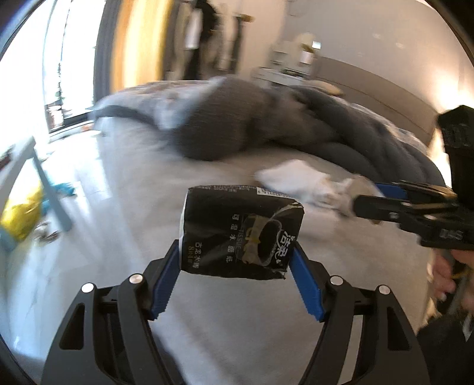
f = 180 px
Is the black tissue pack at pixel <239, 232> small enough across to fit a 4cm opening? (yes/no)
no
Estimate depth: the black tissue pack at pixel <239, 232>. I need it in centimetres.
I'd say 10.5cm.
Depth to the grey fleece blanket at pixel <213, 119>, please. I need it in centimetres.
Looks like 23.9cm.
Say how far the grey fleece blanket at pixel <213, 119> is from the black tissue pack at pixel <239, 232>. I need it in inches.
Roughly 7.4in.
